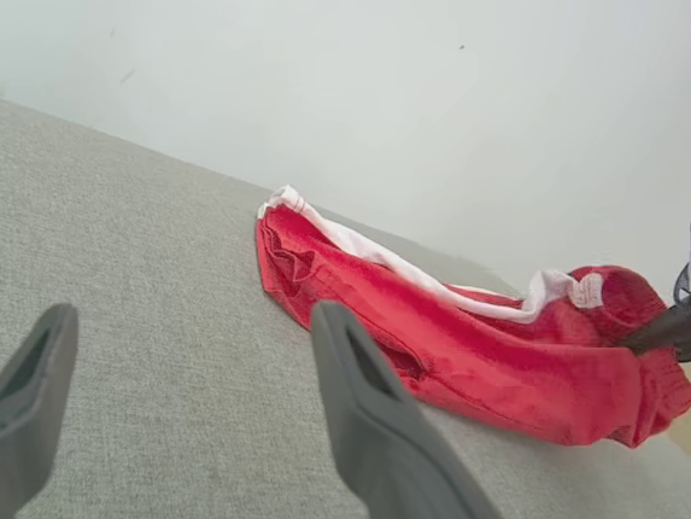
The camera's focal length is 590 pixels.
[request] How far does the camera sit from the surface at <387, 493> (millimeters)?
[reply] 77mm
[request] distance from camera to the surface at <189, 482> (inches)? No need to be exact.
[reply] 8in
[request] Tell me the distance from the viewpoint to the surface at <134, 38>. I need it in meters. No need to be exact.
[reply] 0.60m
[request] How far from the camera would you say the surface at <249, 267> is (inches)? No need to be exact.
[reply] 14in
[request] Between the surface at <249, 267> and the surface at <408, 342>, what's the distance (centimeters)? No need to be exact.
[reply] 10cm
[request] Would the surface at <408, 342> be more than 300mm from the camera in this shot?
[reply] yep
